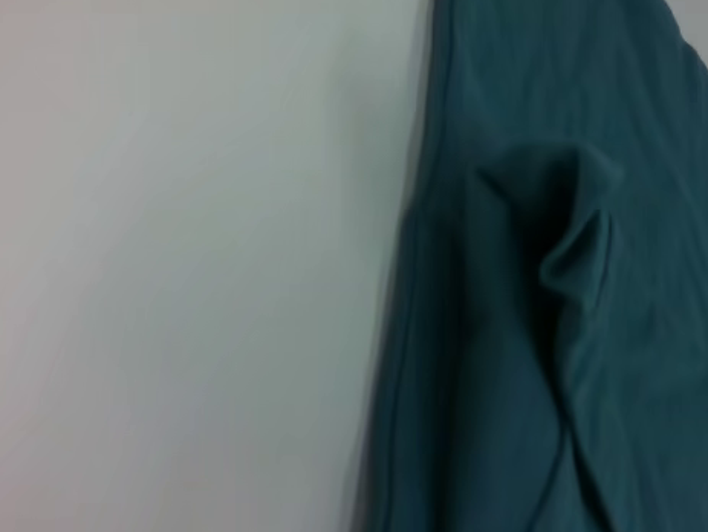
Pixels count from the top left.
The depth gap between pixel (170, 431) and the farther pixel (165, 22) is 4.0 cm.
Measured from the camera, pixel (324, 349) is 22.0 cm away.
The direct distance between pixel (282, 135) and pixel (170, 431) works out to 8.8 cm.
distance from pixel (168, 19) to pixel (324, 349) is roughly 8.6 cm
